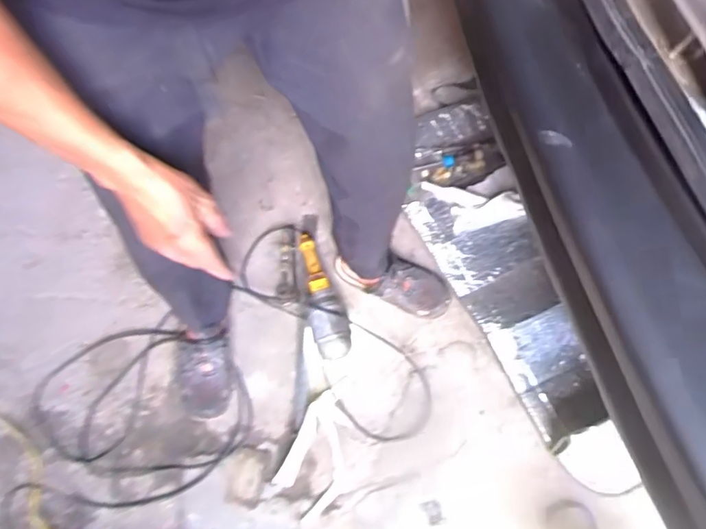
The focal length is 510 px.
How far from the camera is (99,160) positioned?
0.465 m

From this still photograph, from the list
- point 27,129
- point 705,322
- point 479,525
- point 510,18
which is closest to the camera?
point 705,322

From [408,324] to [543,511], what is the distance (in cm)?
44.3

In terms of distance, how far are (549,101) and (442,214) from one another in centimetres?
72.0

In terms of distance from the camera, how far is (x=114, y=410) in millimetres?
1034

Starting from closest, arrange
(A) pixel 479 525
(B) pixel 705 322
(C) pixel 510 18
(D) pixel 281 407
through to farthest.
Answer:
(B) pixel 705 322
(C) pixel 510 18
(A) pixel 479 525
(D) pixel 281 407

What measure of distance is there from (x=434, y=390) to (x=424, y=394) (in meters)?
0.024

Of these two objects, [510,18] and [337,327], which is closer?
[510,18]

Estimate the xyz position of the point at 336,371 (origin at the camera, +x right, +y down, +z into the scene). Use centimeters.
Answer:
(-3.5, 22.8, 107.3)

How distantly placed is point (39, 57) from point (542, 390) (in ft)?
3.309

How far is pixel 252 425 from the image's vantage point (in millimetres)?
1036

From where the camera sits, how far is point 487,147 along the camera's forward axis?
125.9 cm

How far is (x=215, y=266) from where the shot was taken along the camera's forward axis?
1.822 ft

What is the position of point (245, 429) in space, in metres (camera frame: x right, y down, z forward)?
(-0.220, 0.336, 1.029)

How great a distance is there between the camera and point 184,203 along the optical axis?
513 mm

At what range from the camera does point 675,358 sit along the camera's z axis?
14.63 inches

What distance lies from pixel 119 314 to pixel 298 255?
42.0cm

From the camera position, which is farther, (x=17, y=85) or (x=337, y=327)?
(x=337, y=327)

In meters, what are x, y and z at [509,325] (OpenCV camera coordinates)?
(0.332, 0.129, 1.074)

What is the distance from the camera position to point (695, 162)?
38.7 cm

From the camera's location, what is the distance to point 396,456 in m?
1.001

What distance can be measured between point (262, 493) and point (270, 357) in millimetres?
267
